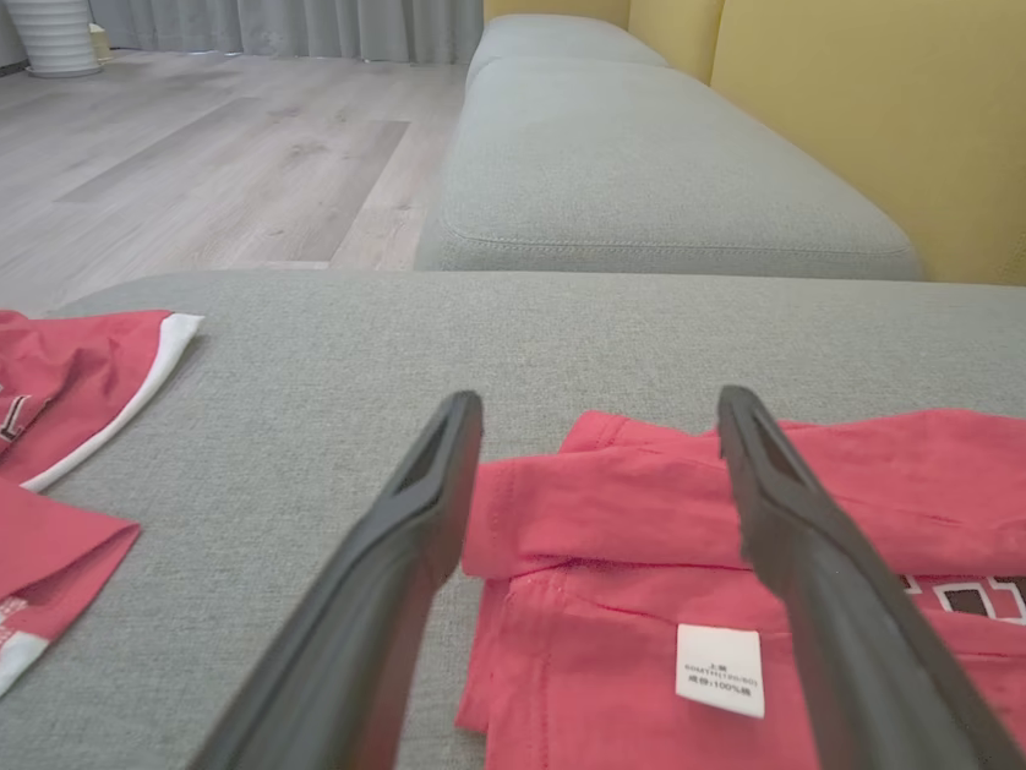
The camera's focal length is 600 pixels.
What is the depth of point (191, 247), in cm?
125.6
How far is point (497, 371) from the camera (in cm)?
32.4
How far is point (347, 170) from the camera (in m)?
1.740
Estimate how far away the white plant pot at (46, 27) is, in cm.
233.2
